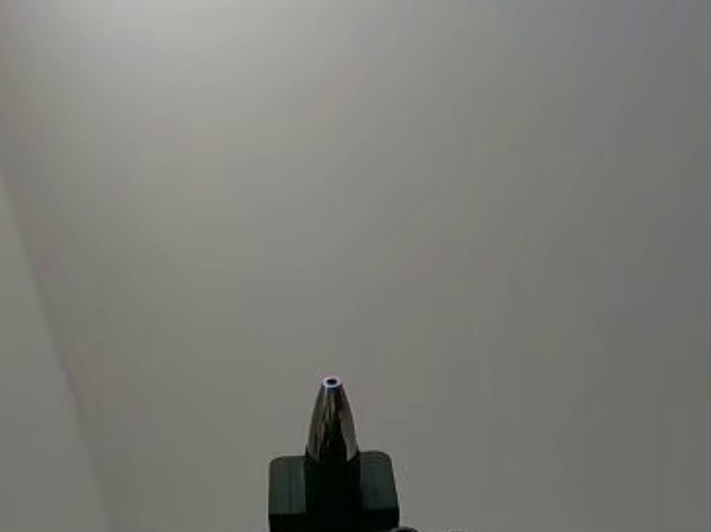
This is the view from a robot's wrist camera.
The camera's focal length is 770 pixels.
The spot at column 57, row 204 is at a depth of 0.849m.
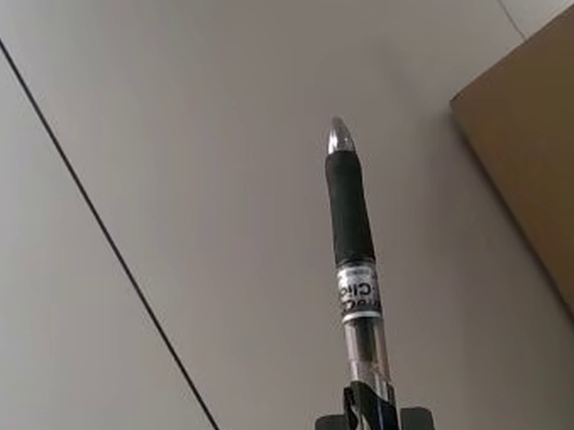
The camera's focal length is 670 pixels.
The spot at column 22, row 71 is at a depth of 0.599m.
